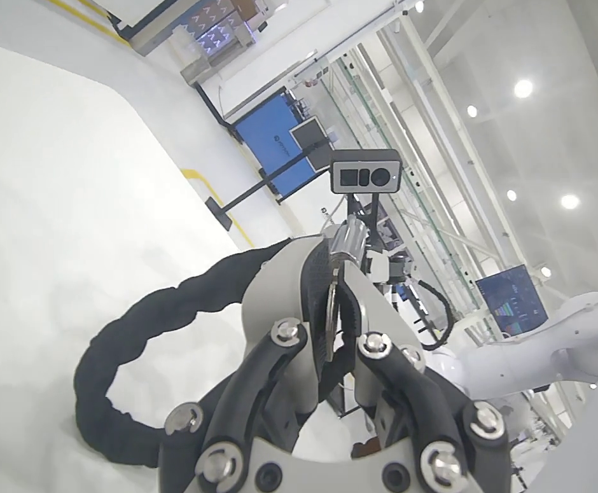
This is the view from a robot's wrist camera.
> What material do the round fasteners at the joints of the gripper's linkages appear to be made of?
Shiny metal
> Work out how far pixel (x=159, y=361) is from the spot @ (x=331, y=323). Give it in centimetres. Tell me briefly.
Roughly 27.9 cm.
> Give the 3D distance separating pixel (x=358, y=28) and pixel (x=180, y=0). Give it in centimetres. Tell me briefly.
Approximately 197.3 cm.
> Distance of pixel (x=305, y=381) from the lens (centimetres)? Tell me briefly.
Looks like 9.2 cm.
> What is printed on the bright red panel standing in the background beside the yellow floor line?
The panel is blue, not red.
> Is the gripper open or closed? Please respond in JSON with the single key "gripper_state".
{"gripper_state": "closed"}
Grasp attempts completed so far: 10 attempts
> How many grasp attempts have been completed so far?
A total of 10 grasp attempts have been completed so far.
